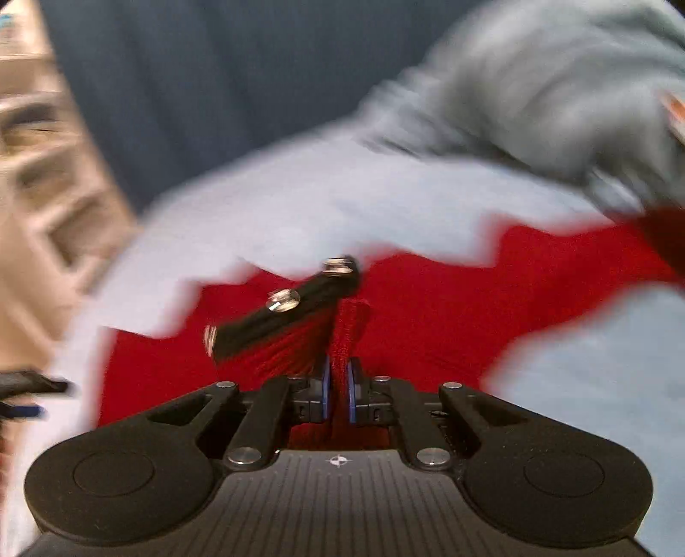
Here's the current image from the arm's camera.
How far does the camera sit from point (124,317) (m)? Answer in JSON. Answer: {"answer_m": 0.462}
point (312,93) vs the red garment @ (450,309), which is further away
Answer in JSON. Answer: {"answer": "point (312,93)"}
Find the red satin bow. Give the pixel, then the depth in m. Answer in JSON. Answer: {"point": null, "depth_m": null}
